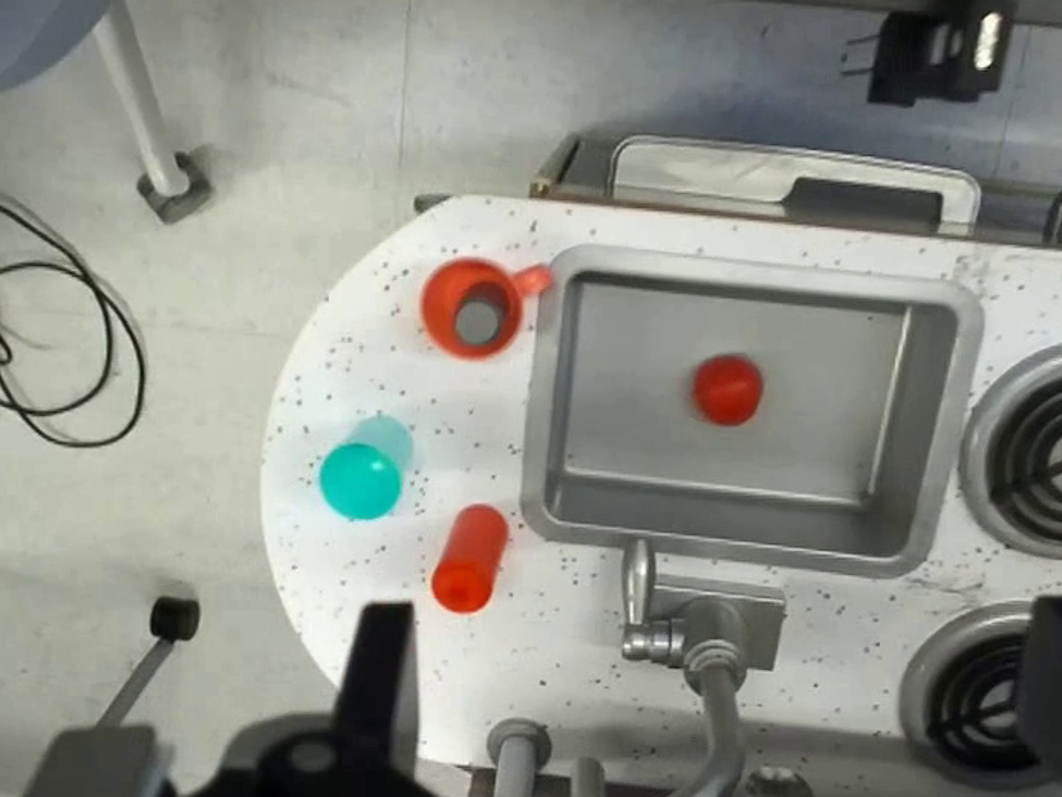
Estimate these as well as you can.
**Question:** Is the orange mug narrow enough for a 4.8 inches grip?
a) No b) Yes
**Answer:** b)

**Question:** To place the orange mug at the red ball, which direction across the image would it travel, left or right?
a) right b) left
**Answer:** a)

